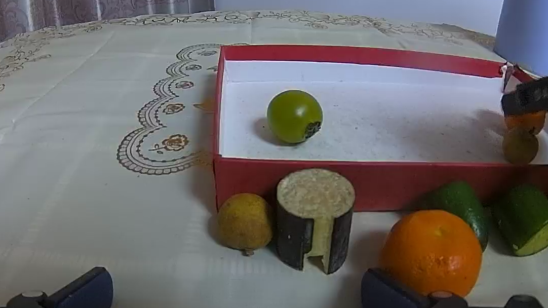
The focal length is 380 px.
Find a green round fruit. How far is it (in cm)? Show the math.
Location: (294, 114)
Edge pixels: (270, 128), (318, 103)
Size in the image = sqrt((318 - 270)^2 + (128 - 103)^2) = 54 px
Actual size ≈ 3.5 cm
Distance from the camera = focal length * actual size / size in the image = 380 * 3.5 / 54 = 24.6 cm
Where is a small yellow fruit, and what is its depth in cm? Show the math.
Location: (243, 217)
Edge pixels: (244, 193), (244, 254)
Size in the image = 254 - 193 = 61 px
Actual size ≈ 2.8 cm
Distance from the camera = focal length * actual size / size in the image = 380 * 2.8 / 61 = 17.4 cm
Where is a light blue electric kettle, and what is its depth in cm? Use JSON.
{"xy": [542, 8], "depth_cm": 39.6}
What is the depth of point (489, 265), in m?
0.16
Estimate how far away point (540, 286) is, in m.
0.14
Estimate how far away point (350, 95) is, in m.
0.31
